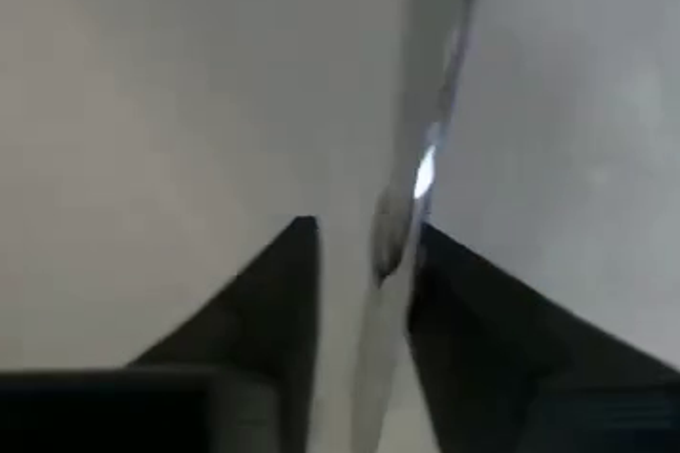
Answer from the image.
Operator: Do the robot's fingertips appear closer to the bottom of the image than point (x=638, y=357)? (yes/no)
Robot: no
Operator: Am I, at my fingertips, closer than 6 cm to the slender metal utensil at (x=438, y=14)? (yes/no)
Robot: yes
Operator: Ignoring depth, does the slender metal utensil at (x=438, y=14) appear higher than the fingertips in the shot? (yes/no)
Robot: yes
